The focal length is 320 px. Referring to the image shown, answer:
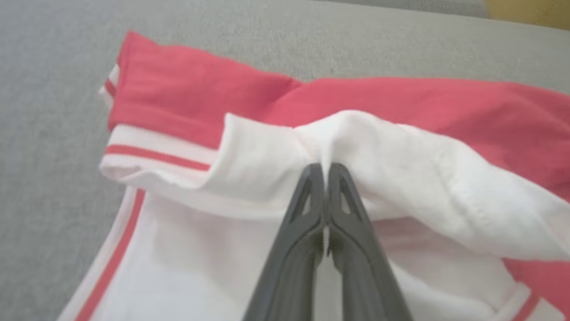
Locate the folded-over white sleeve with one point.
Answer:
[402, 171]

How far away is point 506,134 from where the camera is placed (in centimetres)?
15.1

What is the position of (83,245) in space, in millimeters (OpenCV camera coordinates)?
(-72, 30, 123)

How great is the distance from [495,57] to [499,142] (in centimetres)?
13.9

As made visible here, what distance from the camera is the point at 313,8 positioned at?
11.38 inches

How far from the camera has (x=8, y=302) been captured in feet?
0.36

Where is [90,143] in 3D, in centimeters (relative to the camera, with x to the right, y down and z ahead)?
(-8.7, -0.8, 15.3)

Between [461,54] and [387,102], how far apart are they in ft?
0.44

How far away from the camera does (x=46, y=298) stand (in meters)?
0.11

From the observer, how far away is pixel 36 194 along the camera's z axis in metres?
0.13

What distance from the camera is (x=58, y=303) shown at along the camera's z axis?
0.11 metres

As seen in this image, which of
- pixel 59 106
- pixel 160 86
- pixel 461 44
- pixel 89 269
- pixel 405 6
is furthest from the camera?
pixel 405 6

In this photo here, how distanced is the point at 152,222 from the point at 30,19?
0.673ft

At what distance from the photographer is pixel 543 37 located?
305 mm

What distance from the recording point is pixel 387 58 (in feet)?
0.74

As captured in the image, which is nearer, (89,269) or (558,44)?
(89,269)

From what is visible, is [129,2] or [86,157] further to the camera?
[129,2]

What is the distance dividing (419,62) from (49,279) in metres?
0.24
